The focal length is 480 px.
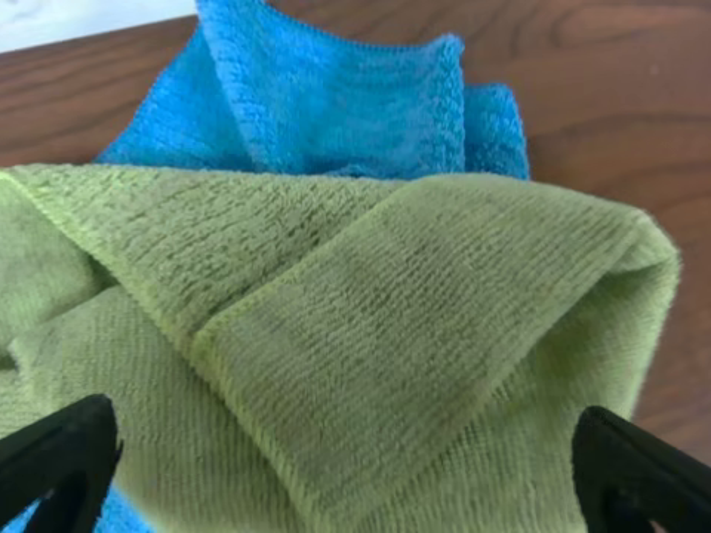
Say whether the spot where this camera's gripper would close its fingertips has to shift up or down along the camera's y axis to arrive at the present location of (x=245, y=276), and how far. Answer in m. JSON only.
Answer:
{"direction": "up", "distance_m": 0.032}

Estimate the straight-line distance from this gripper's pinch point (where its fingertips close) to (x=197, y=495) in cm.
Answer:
4.3

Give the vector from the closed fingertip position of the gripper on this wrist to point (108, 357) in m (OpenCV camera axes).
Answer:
(-0.062, -0.011, 0.029)

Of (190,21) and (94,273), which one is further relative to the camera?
(190,21)

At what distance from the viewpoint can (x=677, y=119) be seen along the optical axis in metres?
0.216

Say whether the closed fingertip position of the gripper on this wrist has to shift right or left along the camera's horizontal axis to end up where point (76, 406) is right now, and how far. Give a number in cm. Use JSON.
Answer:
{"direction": "left", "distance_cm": 4.7}

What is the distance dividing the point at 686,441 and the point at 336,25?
8.57 inches

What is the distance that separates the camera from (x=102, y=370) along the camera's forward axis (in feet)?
0.400

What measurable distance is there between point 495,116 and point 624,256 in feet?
0.219

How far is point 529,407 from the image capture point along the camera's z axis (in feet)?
0.387

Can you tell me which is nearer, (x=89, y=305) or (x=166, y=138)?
(x=89, y=305)

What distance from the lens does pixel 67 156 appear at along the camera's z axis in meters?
0.186

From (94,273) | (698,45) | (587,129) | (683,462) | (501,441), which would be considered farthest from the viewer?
(698,45)

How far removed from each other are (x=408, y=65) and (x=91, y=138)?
129 mm

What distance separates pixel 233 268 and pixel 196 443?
46mm

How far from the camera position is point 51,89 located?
0.642 ft

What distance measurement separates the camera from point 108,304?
13.4 centimetres

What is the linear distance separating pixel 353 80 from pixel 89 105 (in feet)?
0.358

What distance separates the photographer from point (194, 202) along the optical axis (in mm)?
141

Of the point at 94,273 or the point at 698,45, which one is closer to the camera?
the point at 94,273

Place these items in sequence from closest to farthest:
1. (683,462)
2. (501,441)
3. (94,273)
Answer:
(683,462)
(501,441)
(94,273)

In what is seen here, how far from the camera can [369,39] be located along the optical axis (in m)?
0.217

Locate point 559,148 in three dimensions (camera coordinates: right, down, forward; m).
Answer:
(0.087, -0.050, 0.206)

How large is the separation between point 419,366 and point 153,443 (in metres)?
0.067

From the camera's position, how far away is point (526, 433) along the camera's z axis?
11.6 centimetres

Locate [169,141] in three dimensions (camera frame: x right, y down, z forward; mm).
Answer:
(-70, -47, 179)

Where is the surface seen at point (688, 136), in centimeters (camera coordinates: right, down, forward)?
(14.6, -5.7, 21.3)
